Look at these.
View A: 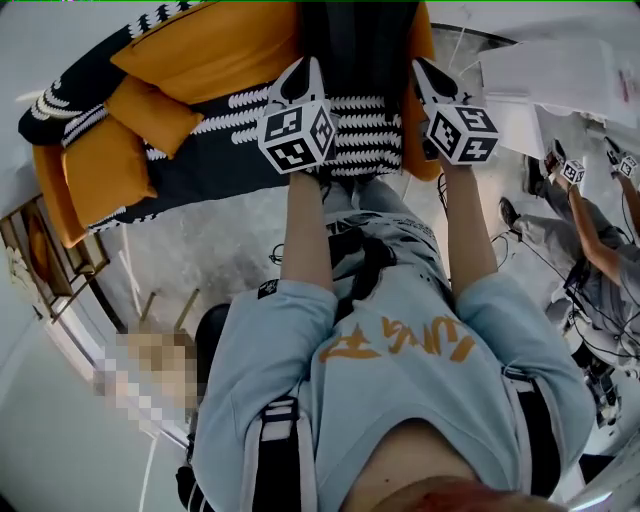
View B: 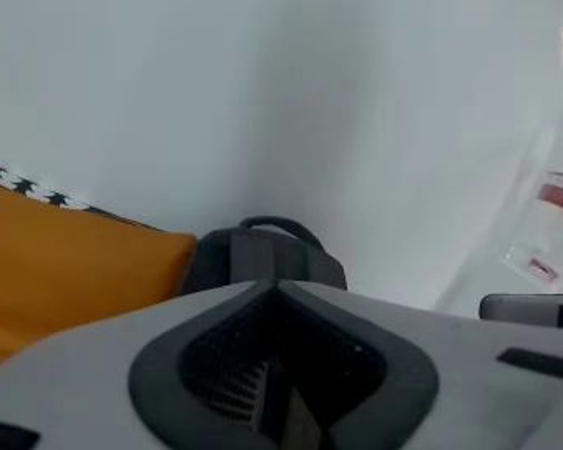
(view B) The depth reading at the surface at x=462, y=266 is 81.8 centimeters.
